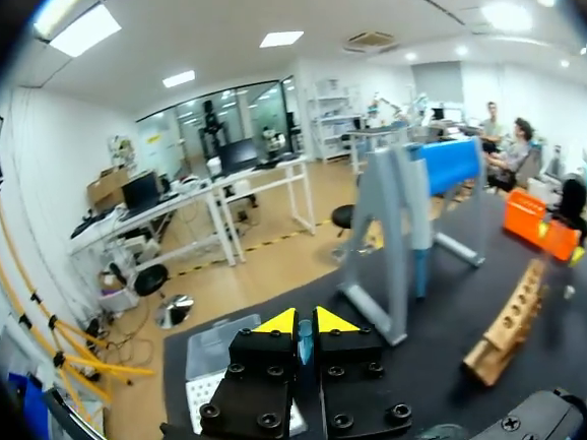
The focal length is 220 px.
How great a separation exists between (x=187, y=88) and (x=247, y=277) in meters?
5.04

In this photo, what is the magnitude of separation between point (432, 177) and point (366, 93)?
17.650 ft

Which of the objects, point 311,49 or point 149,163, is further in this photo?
point 149,163

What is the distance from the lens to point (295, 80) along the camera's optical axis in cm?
428.0

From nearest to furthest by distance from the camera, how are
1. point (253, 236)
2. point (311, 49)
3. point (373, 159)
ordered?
point (373, 159)
point (253, 236)
point (311, 49)

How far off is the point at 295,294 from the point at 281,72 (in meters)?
5.96

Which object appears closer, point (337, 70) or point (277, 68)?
point (337, 70)

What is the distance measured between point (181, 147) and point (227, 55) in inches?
106.41

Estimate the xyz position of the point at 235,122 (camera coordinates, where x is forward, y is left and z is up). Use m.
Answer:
(5.046, 1.526, 2.526)

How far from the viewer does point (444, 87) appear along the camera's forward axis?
3858mm

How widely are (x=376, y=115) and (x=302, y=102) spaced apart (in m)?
2.18

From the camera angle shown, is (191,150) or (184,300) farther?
(191,150)

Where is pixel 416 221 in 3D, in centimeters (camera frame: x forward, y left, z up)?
(21.1, -13.6, 0.0)

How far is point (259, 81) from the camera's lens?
4.78 meters

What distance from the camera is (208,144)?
8.959ft

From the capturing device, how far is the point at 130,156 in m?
3.40

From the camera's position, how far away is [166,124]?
4382 mm

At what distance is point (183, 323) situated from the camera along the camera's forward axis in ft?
4.33

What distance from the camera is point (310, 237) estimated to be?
6.712 feet

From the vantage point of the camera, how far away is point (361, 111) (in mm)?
4538

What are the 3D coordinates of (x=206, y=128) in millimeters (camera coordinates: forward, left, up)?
(2556, 1175, 1234)

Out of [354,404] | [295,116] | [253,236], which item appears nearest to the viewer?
[354,404]

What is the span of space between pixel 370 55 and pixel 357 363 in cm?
557.4
